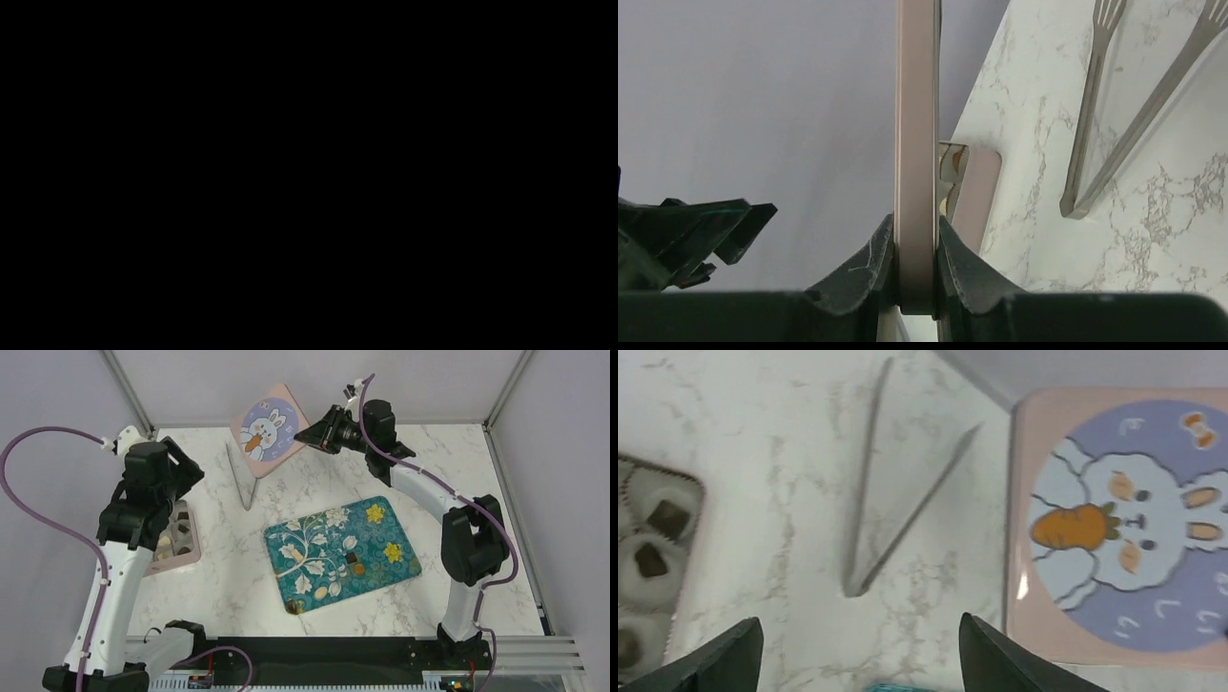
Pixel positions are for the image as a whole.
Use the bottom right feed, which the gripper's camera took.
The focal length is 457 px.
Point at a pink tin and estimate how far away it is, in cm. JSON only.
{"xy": [1029, 606], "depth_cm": 29.3}
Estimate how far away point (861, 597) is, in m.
0.485
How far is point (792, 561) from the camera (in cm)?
46.1
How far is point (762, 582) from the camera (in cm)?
44.6
